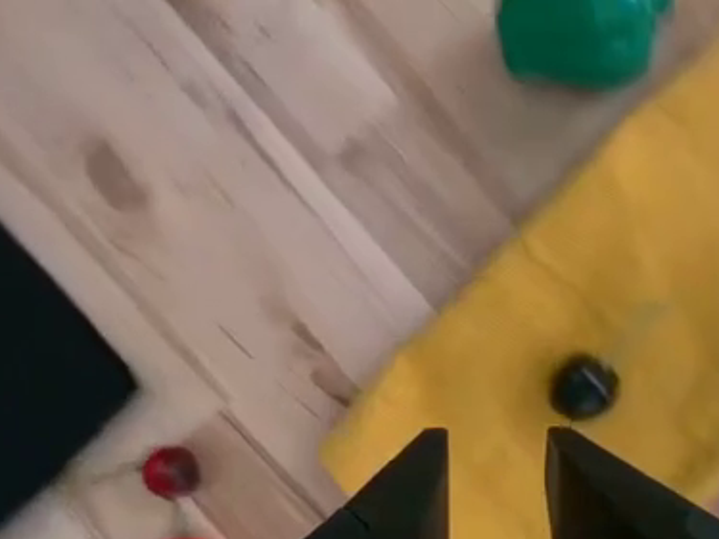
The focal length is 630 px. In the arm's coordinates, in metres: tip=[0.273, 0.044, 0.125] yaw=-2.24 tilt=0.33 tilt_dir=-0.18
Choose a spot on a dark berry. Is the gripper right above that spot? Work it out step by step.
Dark berry: pixel (583, 390)
Spot straight below the gripper: (527, 374)
Gap right in the picture ≈ 0.020 m
Gap up in the picture ≈ -0.004 m
Picture right, in the arm's axes = (cos(yaw), sin(yaw)) = (cos(-2.24), sin(-2.24)) = (-0.620, -0.784)
Picture up, in the arm's axes = (-sin(yaw), cos(yaw)) = (0.784, -0.620)
Move = gap right * picture right + gap up * picture up = 0.020 * (-0.620, -0.784) + (-0.004) * (0.784, -0.620) = (-0.016, -0.013) m
Goal = tip + move = (0.273, 0.044) + (-0.016, -0.013) = (0.257, 0.031) m
Distance to move = sqrt((-0.016)^2 + (-0.013)^2) = 0.021 m
Lined up (within 0.02 m)? 0.021 >= 0.02, so no
